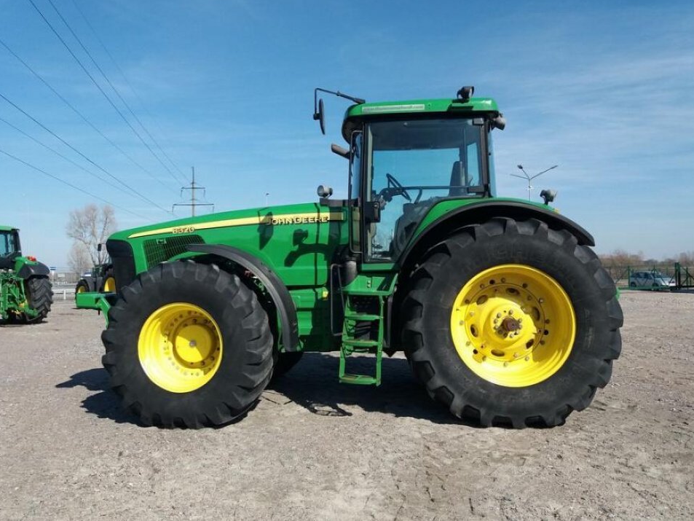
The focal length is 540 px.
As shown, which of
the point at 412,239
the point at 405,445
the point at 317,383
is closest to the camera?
the point at 405,445

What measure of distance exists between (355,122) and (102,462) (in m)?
3.36

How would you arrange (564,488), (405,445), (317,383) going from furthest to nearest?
(317,383) > (405,445) > (564,488)

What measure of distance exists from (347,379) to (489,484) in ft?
5.08

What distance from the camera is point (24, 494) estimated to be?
3.18 meters

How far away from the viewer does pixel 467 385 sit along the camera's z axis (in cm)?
413

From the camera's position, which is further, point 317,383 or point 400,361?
point 400,361

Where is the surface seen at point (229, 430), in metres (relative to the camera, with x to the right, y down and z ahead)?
(-0.93, 1.35, 4.28)

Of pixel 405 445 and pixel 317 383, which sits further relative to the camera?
pixel 317 383

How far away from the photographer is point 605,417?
14.1ft

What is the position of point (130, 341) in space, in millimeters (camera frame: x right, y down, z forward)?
(-1799, 672, 4494)

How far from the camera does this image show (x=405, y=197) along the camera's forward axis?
4.92m

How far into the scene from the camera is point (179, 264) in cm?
456

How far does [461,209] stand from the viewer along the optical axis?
428 cm

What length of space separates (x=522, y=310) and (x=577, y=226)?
0.81m

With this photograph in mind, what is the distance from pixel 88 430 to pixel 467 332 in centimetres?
316

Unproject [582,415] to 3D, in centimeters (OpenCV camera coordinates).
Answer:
(191, 126, 437)

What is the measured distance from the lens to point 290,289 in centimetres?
513

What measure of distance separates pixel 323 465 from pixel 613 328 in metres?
2.41

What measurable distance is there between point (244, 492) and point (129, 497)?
2.15 ft

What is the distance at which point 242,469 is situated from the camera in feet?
11.4

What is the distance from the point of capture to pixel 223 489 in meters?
3.20

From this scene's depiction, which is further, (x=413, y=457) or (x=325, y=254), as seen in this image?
(x=325, y=254)
